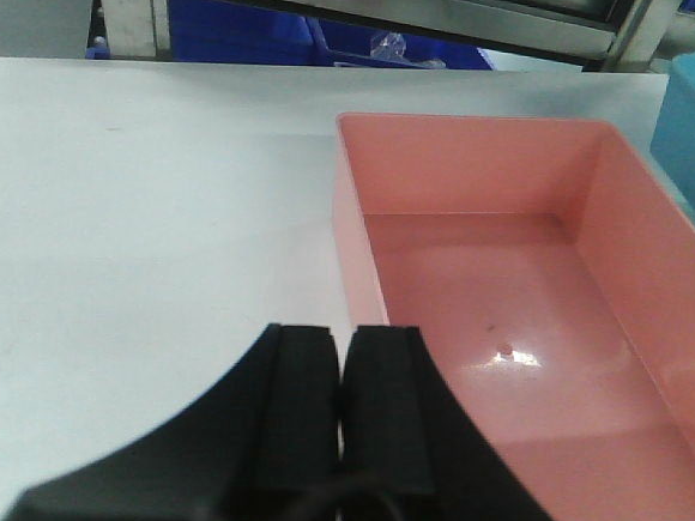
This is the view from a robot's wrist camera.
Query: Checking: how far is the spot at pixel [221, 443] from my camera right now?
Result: Around 7.4 cm.
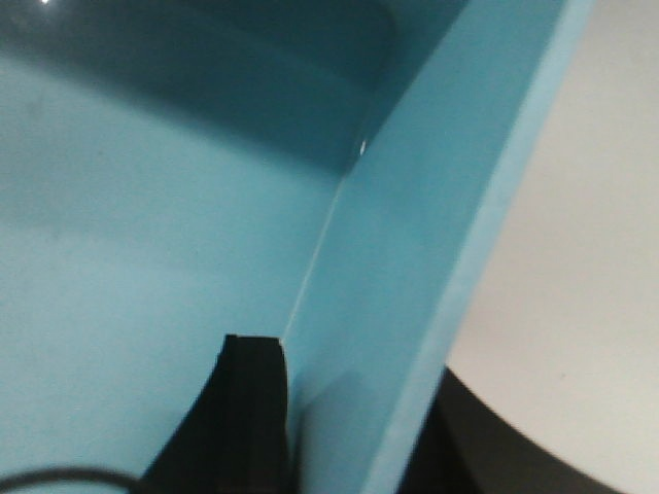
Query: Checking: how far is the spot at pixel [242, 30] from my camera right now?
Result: Around 15.5 cm.
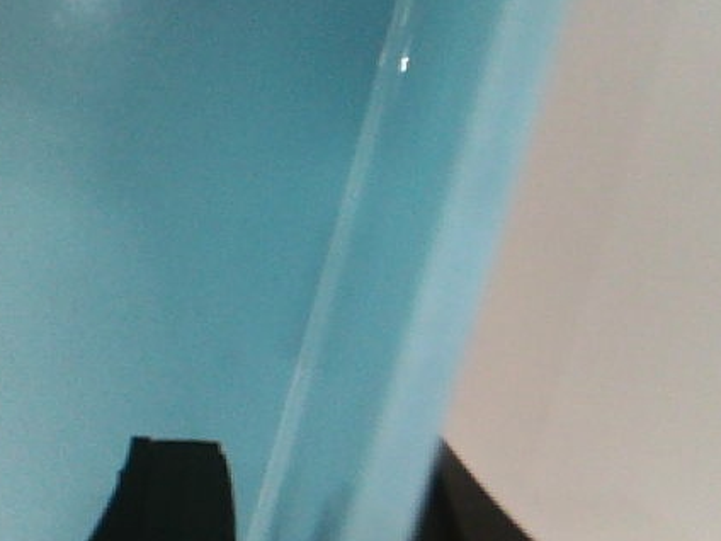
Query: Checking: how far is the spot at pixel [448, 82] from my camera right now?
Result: Around 16.2 cm.
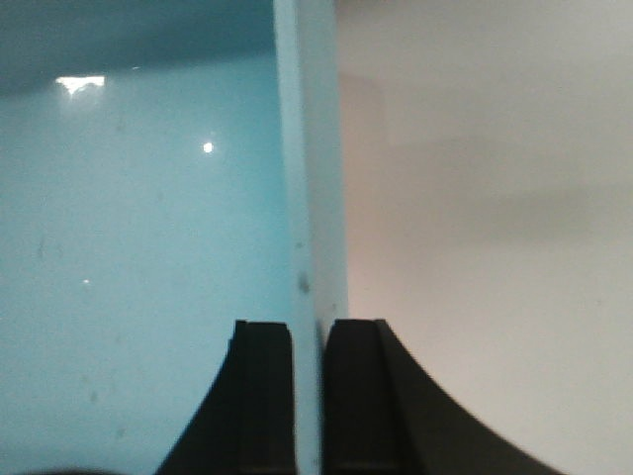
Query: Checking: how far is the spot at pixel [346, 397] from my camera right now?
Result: Around 8.7 cm.
